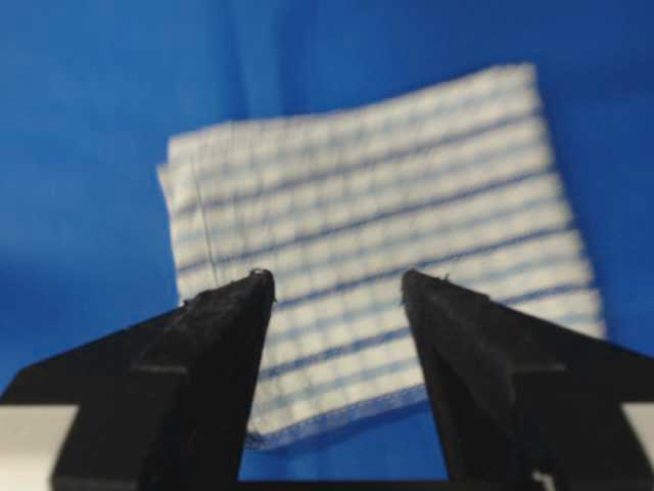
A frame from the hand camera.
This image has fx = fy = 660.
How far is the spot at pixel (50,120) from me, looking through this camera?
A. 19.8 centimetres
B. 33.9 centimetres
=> B
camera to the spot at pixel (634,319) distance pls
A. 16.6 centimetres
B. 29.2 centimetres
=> B
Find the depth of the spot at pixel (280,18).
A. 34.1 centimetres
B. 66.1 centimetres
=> A
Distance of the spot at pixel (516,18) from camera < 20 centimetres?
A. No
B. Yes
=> A
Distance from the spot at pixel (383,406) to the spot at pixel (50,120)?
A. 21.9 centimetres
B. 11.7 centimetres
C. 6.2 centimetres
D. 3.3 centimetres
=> A
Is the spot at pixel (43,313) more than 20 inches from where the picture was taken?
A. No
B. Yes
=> A
